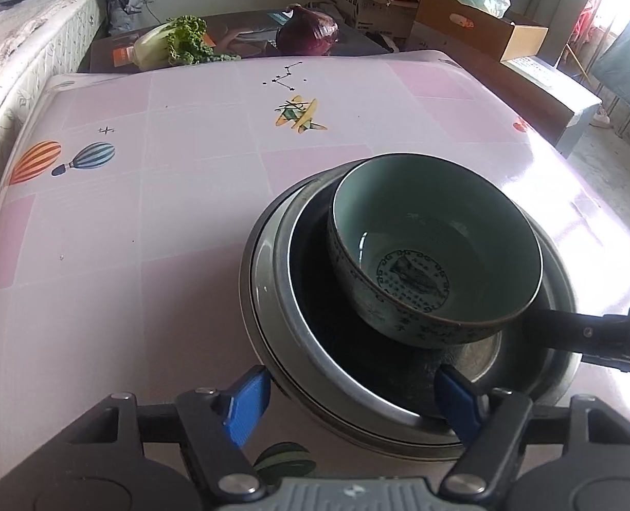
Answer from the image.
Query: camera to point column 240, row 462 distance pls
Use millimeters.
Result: I'd estimate 65 millimeters.
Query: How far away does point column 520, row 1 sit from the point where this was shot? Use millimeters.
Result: I'd say 1153 millimeters.
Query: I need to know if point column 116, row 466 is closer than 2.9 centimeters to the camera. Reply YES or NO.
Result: NO.
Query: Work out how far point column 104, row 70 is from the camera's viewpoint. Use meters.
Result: 0.530 meters, roughly.
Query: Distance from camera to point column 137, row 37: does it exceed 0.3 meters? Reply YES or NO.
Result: YES.
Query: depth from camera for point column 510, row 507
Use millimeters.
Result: The camera is 46 millimeters from point column 510, row 507.
